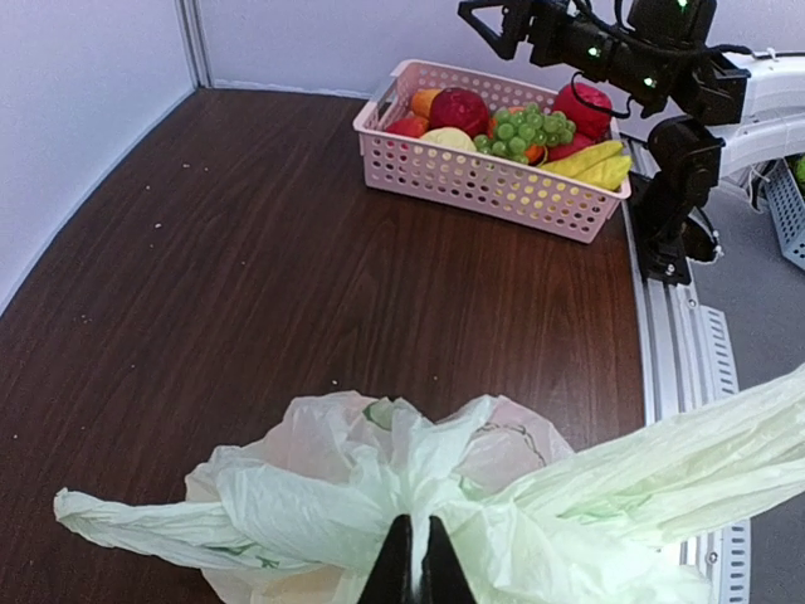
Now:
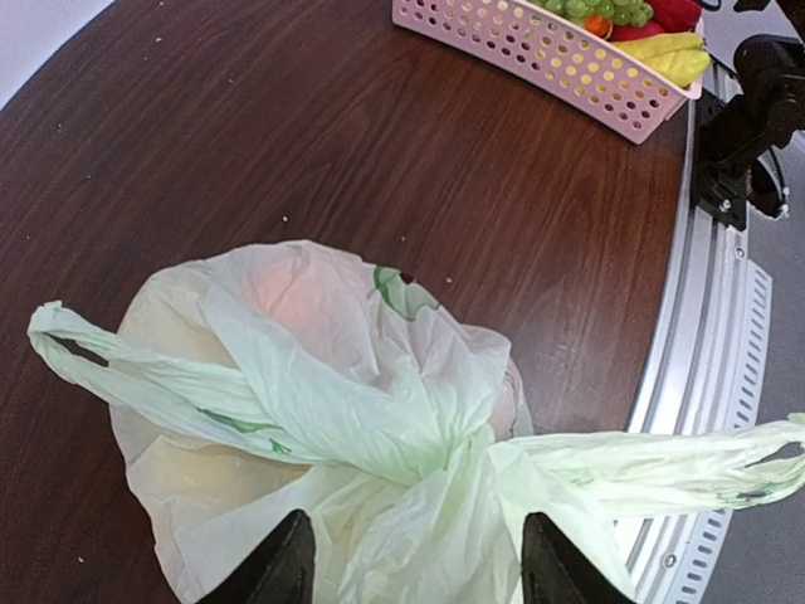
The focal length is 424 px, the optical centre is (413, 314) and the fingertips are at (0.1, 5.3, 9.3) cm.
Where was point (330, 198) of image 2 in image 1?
[366, 357]
